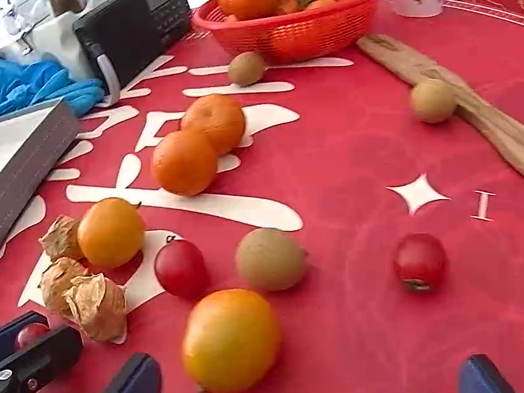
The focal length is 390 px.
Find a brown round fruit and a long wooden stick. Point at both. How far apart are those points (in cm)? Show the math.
Brown round fruit: pixel (271, 261), depth: about 15.2 cm
Long wooden stick: pixel (521, 146), depth: about 18.0 cm
Gap across the image: about 13.9 cm
Depth gap = 18.0 - 15.2 = 2.8 cm
Straight-line distance = sqrt(gap across the image^2 + depth gap^2) = sqrt(13.9^2 + 2.8^2) = 14.2 cm
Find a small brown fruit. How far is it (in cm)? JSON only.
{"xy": [433, 100], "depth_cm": 19.9}
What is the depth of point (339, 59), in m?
0.285
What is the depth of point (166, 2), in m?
0.360
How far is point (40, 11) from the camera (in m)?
0.283
